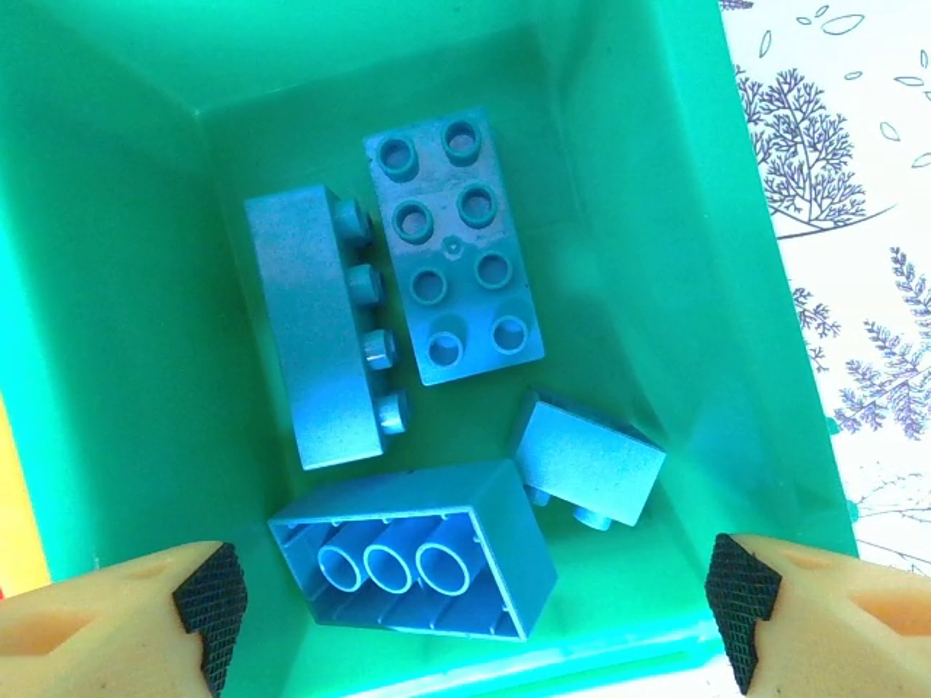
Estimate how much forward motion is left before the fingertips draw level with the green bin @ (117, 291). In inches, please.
Around 1.3 inches to go.

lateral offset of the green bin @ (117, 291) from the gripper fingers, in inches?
Just about 2.7 inches to the left.

